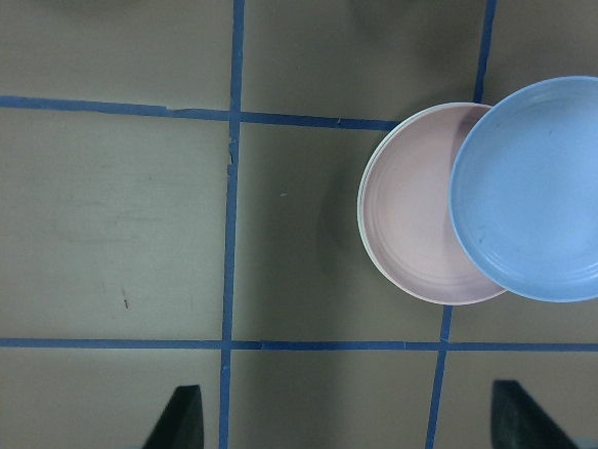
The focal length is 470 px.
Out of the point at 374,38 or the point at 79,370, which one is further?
the point at 79,370

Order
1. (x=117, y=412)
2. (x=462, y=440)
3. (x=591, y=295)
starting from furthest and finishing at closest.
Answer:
(x=462, y=440) → (x=117, y=412) → (x=591, y=295)

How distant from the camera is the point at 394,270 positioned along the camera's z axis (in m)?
0.50

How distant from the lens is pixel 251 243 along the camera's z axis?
0.49m

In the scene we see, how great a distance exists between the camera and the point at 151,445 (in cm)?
11.5

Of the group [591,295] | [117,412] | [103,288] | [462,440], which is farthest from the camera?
[462,440]

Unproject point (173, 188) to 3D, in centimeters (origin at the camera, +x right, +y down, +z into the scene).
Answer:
(-12.5, -3.6, 47.4)

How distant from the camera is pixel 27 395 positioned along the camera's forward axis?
509 mm

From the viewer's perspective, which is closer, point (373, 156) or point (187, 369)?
point (373, 156)

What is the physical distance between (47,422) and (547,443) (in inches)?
21.59

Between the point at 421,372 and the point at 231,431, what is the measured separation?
0.23 m

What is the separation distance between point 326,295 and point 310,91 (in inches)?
8.43

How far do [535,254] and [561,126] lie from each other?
0.419 feet

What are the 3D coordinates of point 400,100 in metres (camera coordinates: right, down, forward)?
(0.102, -0.124, 0.473)

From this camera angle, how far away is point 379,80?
1.531 ft

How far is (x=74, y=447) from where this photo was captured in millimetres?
528

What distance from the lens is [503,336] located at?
544 millimetres

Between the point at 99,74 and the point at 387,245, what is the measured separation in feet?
1.07

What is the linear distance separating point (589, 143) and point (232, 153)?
344mm

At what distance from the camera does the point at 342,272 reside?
50.9cm

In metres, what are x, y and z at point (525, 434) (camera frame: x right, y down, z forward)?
(0.059, 0.055, 0.123)

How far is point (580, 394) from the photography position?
570 mm

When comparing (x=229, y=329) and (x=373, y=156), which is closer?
(x=373, y=156)
